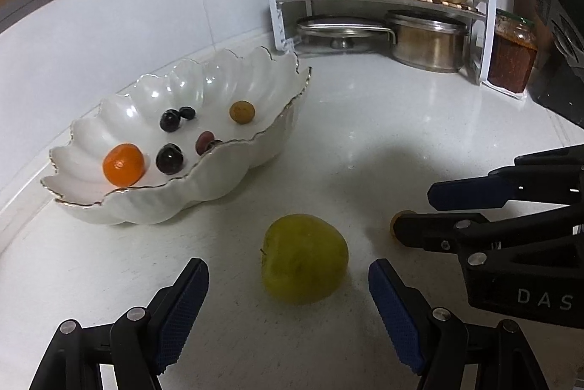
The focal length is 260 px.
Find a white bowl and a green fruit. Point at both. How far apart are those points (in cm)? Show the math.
White bowl: at (273, 85), depth ≈ 26.7 cm
Green fruit: at (304, 250), depth ≈ 11.7 cm
Offset across the image ≈ 14.4 cm
Depth offset = 26.7 - 11.7 = 15.0 cm
Total distance = √(offset across the image² + depth offset²) = √(14.4² + 15.0²) = 20.8 cm
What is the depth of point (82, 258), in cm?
17.7
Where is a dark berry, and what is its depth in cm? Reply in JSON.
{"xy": [169, 158], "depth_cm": 21.6}
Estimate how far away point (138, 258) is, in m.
0.17
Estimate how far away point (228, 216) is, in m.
0.19
